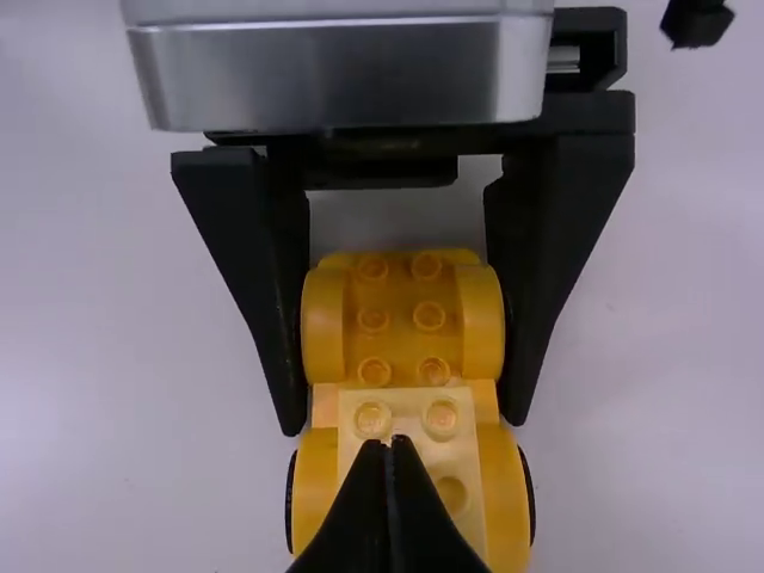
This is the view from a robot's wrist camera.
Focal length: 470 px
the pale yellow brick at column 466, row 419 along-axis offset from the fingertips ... 2 cm.
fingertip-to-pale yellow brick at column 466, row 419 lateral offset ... Right: 2 cm.
